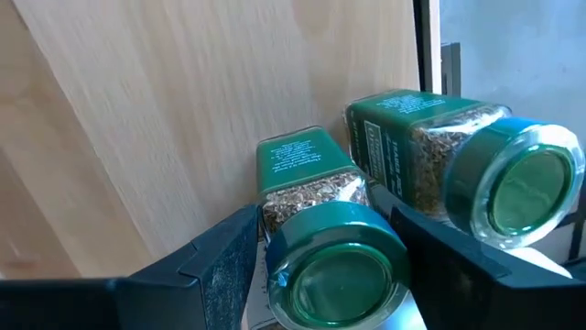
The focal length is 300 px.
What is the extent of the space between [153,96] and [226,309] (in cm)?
12.6

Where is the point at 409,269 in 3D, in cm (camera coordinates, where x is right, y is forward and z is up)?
(3.3, 8.6, -3.0)

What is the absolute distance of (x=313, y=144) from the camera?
142 millimetres

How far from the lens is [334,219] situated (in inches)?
3.18

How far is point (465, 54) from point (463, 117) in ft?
3.86

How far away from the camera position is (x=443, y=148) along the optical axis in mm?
105

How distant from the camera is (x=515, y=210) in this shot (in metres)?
0.09

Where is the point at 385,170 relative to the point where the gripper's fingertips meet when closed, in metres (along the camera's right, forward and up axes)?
(0.032, 0.034, 0.016)

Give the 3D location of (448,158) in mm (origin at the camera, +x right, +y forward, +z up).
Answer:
(52, 103, 3)

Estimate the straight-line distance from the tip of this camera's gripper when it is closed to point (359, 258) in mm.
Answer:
30

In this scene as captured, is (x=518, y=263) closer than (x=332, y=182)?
Yes

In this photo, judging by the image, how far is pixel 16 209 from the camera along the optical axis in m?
0.20

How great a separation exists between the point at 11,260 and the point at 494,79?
1395 mm

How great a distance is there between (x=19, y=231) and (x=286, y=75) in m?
0.22

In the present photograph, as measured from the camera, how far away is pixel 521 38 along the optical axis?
1.10 meters

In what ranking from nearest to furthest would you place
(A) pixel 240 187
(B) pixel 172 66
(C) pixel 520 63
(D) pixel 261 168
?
(D) pixel 261 168
(B) pixel 172 66
(A) pixel 240 187
(C) pixel 520 63

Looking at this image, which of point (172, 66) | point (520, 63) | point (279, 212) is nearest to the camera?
point (279, 212)

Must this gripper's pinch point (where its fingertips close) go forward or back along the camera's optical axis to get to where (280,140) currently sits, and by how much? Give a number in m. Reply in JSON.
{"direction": "forward", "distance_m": 0.052}

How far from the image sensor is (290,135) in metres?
0.17

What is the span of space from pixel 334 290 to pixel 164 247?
140mm

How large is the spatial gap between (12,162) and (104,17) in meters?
0.13

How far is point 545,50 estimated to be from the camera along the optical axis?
1.14 metres

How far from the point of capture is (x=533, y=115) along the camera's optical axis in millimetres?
1223

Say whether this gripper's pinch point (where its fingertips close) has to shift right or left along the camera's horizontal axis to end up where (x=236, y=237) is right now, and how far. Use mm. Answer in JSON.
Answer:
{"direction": "left", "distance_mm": 27}

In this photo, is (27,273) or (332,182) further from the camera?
(27,273)

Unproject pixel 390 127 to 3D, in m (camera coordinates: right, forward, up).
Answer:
(0.040, 0.128, 0.017)
